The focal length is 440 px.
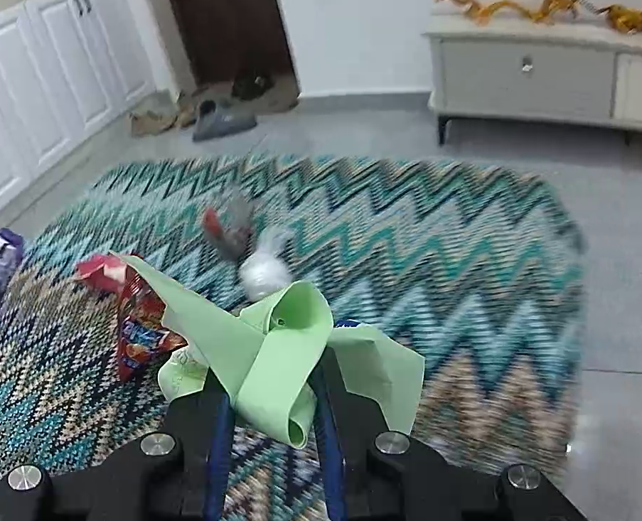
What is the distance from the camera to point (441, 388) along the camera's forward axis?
0.814ft

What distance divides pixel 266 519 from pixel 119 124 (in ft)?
8.129

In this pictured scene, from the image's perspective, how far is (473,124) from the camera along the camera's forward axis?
153.7 centimetres

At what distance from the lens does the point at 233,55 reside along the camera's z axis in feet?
7.908

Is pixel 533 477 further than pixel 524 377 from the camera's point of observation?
No

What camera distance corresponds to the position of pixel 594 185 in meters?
1.149

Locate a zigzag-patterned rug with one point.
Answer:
[422, 239]

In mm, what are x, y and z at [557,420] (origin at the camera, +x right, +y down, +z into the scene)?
(140, 92, 216)

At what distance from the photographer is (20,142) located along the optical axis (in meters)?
1.643

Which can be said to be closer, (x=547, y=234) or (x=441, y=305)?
(x=441, y=305)

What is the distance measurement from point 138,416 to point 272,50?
244.5 centimetres

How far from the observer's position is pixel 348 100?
1.786 metres

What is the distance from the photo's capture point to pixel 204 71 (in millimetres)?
2548

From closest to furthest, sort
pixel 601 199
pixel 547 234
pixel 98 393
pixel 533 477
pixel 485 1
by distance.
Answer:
pixel 533 477
pixel 98 393
pixel 547 234
pixel 601 199
pixel 485 1

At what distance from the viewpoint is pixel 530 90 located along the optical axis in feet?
3.994

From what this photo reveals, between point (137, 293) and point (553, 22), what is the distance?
1.520 metres

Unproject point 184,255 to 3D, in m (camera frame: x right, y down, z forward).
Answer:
(-0.129, -0.004, 0.400)

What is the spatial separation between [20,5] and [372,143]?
5.872 feet
